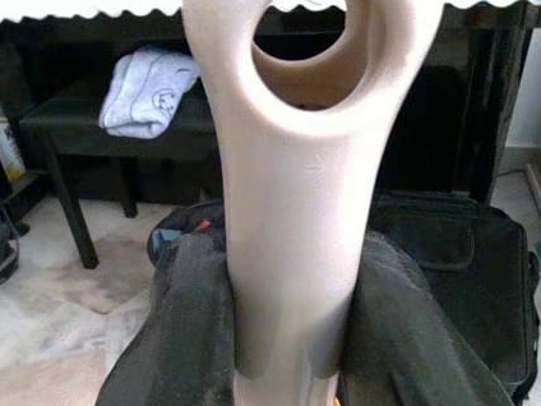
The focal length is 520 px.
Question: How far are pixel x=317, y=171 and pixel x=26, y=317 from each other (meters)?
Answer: Best guess: 1.307 meters.

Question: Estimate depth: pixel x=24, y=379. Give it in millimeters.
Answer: It's 1040 millimeters away.

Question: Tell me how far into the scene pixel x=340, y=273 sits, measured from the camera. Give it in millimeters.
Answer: It's 76 millimeters away.

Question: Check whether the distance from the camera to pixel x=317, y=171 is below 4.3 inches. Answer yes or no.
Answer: Yes

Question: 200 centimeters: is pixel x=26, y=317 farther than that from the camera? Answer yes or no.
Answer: No

